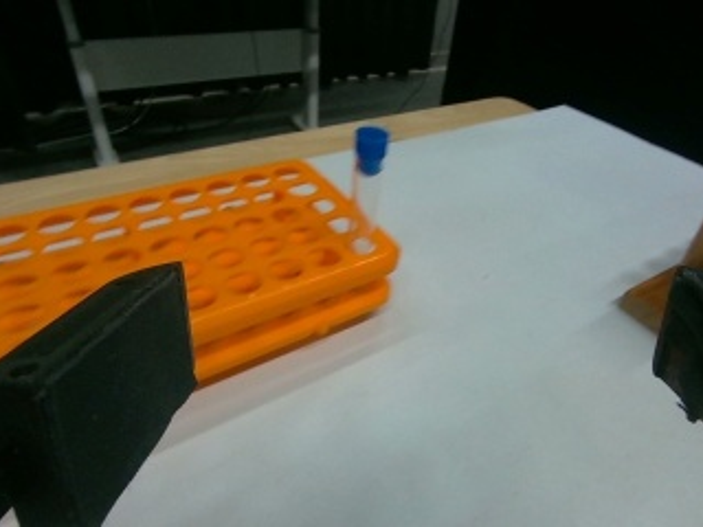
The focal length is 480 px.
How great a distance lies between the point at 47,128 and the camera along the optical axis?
185.0 centimetres

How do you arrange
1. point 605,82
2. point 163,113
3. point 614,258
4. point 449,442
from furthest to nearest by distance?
point 163,113 → point 605,82 → point 614,258 → point 449,442

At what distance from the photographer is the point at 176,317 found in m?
0.082

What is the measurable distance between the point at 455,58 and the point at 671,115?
737 millimetres

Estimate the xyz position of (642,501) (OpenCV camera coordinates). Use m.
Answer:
(0.132, 0.108, 0.207)

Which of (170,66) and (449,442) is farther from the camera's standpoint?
(170,66)

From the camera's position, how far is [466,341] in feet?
0.913

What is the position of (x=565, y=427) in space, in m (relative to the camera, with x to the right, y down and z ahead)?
(0.109, 0.083, 0.235)

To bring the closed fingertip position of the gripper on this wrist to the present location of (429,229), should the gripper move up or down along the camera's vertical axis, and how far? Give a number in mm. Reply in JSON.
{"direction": "up", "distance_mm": 34}

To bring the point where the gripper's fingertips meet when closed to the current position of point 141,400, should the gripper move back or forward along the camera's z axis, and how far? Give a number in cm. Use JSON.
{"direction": "back", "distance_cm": 4.0}

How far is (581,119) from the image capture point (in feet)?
1.902

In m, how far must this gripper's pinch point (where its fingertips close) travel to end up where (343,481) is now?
0.132

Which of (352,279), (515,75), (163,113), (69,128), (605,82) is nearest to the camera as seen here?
(352,279)

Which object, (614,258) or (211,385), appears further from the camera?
(614,258)

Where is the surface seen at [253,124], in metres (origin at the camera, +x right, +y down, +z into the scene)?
(-0.399, -0.574, 1.989)

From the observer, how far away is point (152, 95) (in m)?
2.035

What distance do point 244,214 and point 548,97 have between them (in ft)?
3.910

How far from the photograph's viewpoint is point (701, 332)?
7.1 cm

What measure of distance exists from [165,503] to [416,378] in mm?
129

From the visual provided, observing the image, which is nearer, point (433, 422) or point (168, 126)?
point (433, 422)

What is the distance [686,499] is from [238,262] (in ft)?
0.795

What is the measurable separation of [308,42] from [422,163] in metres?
1.455

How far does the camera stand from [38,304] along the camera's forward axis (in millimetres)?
219

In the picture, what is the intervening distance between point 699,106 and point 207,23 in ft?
5.474

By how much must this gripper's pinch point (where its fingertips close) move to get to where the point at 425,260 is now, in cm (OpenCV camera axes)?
(3.7, -1.0, 22.4)

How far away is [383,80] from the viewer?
2557mm

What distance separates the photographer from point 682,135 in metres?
0.919
